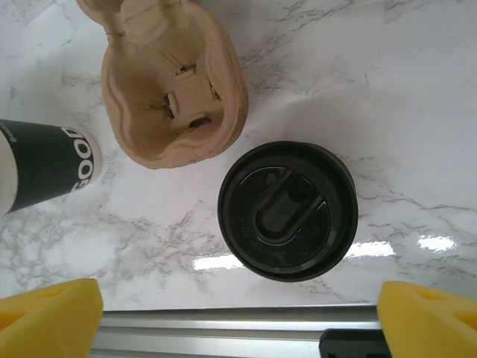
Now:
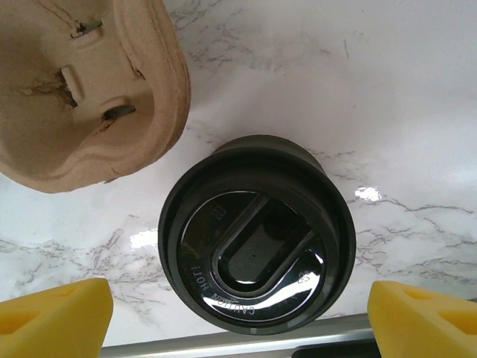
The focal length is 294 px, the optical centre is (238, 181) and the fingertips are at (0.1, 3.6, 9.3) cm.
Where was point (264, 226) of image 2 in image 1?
[288, 191]
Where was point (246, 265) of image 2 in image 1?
[274, 218]
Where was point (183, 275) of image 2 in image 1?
[232, 225]
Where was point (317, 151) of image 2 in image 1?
[344, 155]
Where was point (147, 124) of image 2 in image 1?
[218, 126]
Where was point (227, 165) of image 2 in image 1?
[267, 152]
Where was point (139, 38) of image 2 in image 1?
[218, 72]
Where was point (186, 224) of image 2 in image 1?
[237, 187]
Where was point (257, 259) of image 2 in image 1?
[282, 215]
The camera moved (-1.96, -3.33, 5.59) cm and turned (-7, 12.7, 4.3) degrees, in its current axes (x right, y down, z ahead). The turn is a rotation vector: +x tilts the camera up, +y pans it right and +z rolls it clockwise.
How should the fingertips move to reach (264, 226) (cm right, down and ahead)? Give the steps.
In image 1: (288, 191)
Lens distortion: small
With the camera's turn undone = (288, 191) rotated by (7, -12.7, -4.3) degrees = (222, 154)
Disparity in y = 154 - 226 = -72 px
Pixels from centre = 154 - 181 = -27 px
Depth = (focal length * move down - pixels from centre * move ahead) / disparity = (294 * (-3.33) - (-27) * 5.59) / (-72) = (-979.02 - (-150.93)) / (-72) = -828.09 / (-72) = 11.5 cm
Right of the camera = (x - centre x) * depth / focal length = (264 - 238) * 11.5 / 294 = 1.0 cm
Down from the camera = (y - centre y) * depth / focal length = (226 - 181) * 11.5 / 294 = 1.8 cm
From the fingertips = (right, down, depth) - fingertips = (1.0, 1.8, 11.5) - (0.1, 3.6, 9.3) = (0.9, -1.8, 2.2) cm
Between the fingers? no
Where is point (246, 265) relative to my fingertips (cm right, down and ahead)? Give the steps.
In image 1: (274, 218)
Lens distortion: small
With the camera's turn undone = (274, 218) rotated by (7, -12.7, -4.3) degrees = (210, 181)
Disparity in y = 181 - 265 = -84 px
Pixels from centre = 181 - 181 = 0 px
Depth = (focal length * move down - pixels from centre * move ahead) / disparity = (294 * (-3.33) - 0 * 5.59) / (-84) = (-979.02 - 0) / (-84) = -979.02 / (-84) = 11.7 cm
Right of the camera = (x - centre x) * depth / focal length = (246 - 238) * 11.7 / 294 = 0.3 cm
Down from the camera = (y - centre y) * depth / focal length = (265 - 181) * 11.7 / 294 = 3.3 cm
From the fingertips = (right, down, depth) - fingertips = (0.3, 3.3, 11.7) - (0.1, 3.6, 9.3) = (0.2, -0.3, 2.4) cm
Between the fingers? no
